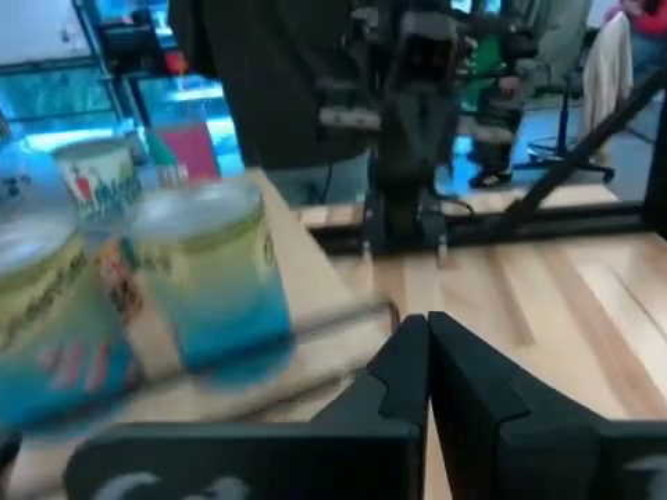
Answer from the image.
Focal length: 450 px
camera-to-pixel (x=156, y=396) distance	258 millimeters
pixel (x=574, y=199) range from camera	689 millimeters
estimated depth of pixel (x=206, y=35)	1172 millimeters
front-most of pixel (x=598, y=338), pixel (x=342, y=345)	pixel (x=342, y=345)
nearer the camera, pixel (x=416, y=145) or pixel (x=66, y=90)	pixel (x=416, y=145)
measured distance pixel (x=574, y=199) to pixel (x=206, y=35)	969 millimeters
